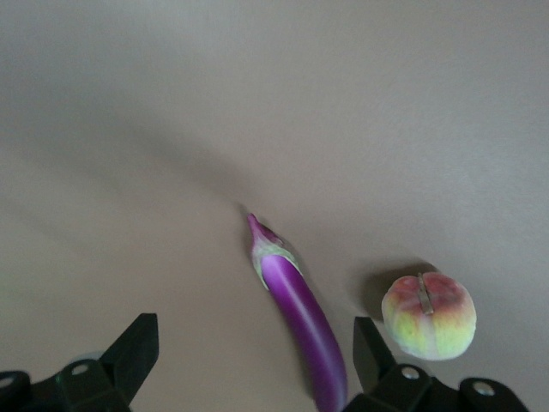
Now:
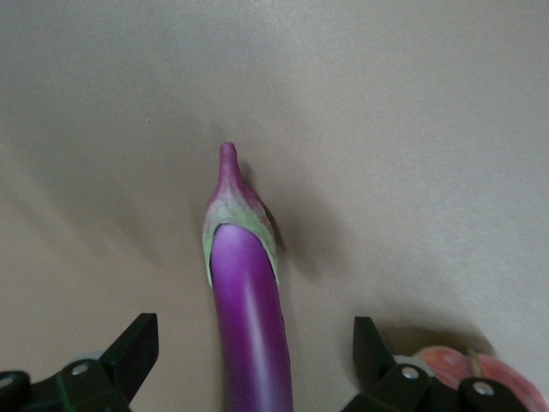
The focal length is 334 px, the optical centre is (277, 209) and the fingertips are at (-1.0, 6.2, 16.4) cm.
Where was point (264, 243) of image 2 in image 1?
[287, 257]
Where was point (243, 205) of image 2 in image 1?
[269, 243]
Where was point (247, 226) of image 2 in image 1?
[275, 253]
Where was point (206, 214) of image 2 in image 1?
[251, 253]
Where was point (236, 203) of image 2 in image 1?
[265, 244]
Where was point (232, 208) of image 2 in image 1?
[265, 247]
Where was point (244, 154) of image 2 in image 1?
[258, 212]
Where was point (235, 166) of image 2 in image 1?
[257, 223]
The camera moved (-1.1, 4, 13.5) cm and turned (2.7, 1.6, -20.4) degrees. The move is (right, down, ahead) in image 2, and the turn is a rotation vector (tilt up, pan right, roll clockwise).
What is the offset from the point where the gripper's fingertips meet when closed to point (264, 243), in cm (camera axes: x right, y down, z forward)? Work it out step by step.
Match in image 1: (287, 257)
Lens distortion: small
With the camera's turn undone = (287, 257) rotated by (-2.7, -1.6, 20.4) degrees = (258, 272)
Parallax in y = 272 - 243 = 29 px
Pixels from centre = 272 - 209 = 63 px
Depth = (focal length · move down - pixels from centre · move ahead) / parallax = (334 · 4 - 63 · 13.5) / 29 = (1336 - 850.5) / 29 = 485.5 / 29 = 16.7 cm
Right of the camera = (x - centre x) · depth / focal length = (264 - 277) · 16.7 / 334 = -0.7 cm
Down from the camera = (y - centre y) · depth / focal length = (243 - 209) · 16.7 / 334 = 1.7 cm
Offset = (right, down, depth) - fingertips = (-0.7, 1.7, 16.7) - (-1.0, 6.2, 16.4) = (0.3, -4.5, 0.3) cm
Between the fingers? no
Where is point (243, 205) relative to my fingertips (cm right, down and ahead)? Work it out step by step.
Match in image 1: (269, 243)
Lens distortion: small
With the camera's turn undone = (269, 243) rotated by (-2.7, -1.6, 20.4) degrees = (246, 252)
Parallax in y = 252 - 205 = 47 px
Pixels from centre = 252 - 209 = 43 px
Depth = (focal length · move down - pixels from centre · move ahead) / parallax = (334 · 4 - 43 · 13.5) / 47 = (1336 - 580.5) / 47 = 755.5 / 47 = 16.1 cm
Right of the camera = (x - centre x) · depth / focal length = (243 - 277) · 16.1 / 334 = -1.6 cm
Down from the camera = (y - centre y) · depth / focal length = (205 - 209) · 16.1 / 334 = -0.2 cm
Offset = (right, down, depth) - fingertips = (-1.6, -0.2, 16.1) - (-1.0, 6.2, 16.4) = (-0.6, -6.4, -0.3) cm
Between the fingers? no
